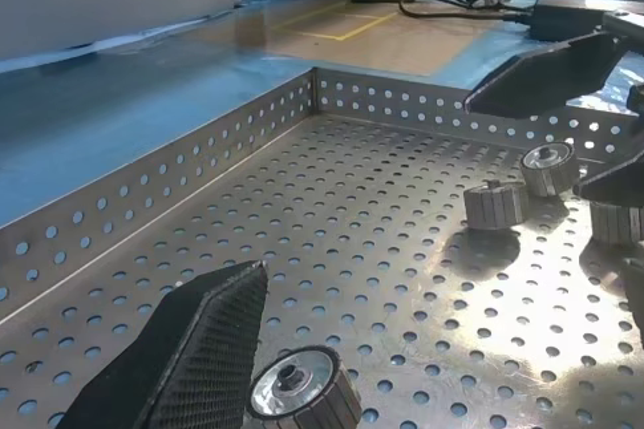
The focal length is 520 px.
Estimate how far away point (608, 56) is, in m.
0.23
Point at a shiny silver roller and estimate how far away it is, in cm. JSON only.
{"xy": [616, 226], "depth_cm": 28.2}
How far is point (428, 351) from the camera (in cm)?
22.0
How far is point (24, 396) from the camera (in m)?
0.19
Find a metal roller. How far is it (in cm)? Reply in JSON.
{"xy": [303, 399], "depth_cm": 16.7}
